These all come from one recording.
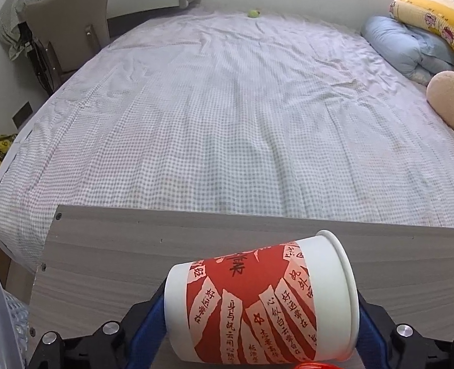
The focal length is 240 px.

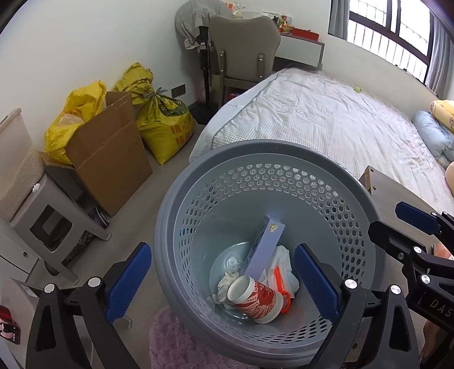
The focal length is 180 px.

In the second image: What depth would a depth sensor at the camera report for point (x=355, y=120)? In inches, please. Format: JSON {"estimate_in": 23.7}
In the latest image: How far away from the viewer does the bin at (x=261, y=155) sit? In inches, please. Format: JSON {"estimate_in": 10.1}
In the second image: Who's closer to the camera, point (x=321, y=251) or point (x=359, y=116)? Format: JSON {"estimate": "point (x=321, y=251)"}
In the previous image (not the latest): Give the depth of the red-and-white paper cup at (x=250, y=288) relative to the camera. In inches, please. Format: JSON {"estimate_in": 3.4}
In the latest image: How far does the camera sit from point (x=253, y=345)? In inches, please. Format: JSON {"estimate_in": 3.9}
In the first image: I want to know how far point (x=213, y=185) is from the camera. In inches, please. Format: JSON {"estimate_in": 12.4}
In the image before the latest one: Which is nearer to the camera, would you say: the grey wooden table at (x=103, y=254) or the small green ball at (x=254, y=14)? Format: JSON {"estimate": "grey wooden table"}
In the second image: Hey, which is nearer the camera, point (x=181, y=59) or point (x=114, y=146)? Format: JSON {"estimate": "point (x=114, y=146)"}
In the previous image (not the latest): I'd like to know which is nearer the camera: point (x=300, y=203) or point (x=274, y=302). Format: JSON {"estimate": "point (x=274, y=302)"}
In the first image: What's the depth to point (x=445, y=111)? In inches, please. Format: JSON {"estimate_in": 19.3}
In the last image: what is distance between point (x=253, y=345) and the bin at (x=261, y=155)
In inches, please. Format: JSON {"estimate_in": 9.0}
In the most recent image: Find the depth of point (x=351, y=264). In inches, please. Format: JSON {"estimate_in": 7.5}
